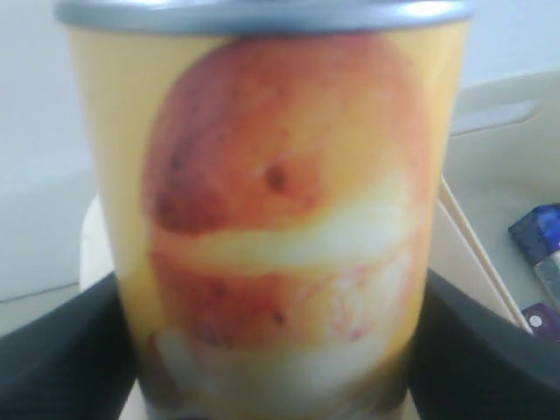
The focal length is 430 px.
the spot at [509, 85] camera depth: 0.279 m.
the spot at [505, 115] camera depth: 0.290 m.
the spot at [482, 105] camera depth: 0.274 m.
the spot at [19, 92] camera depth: 0.191 m.
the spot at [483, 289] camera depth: 0.212 m.
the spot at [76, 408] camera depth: 0.077 m.
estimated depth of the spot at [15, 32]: 0.172 m.
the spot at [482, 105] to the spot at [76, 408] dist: 0.273 m.
